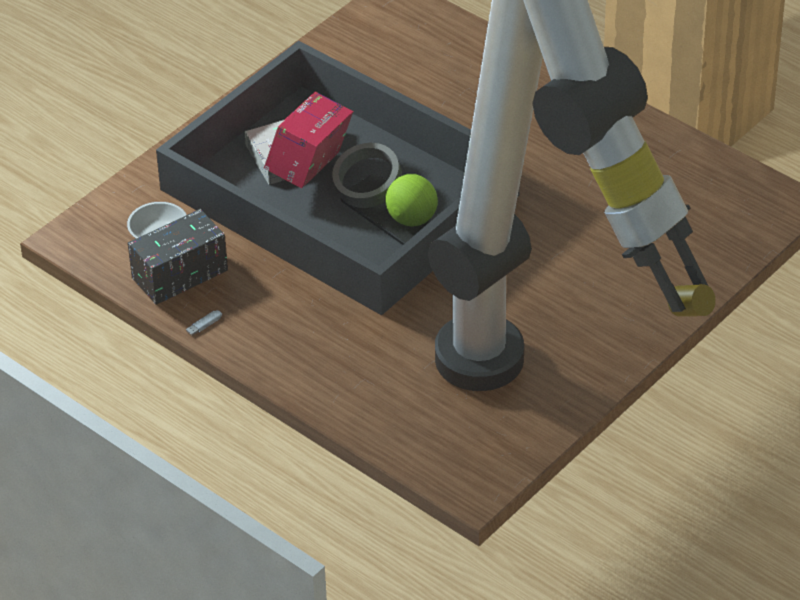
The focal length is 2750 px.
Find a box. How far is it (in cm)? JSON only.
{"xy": [178, 256], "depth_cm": 364.2}
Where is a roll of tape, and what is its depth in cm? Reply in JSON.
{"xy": [354, 158], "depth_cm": 382.0}
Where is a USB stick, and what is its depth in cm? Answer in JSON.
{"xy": [204, 322], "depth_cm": 363.8}
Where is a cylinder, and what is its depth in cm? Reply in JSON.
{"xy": [695, 300], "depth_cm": 315.2}
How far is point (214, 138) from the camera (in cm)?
386.3
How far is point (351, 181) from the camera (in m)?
3.84
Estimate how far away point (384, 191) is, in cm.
376.4
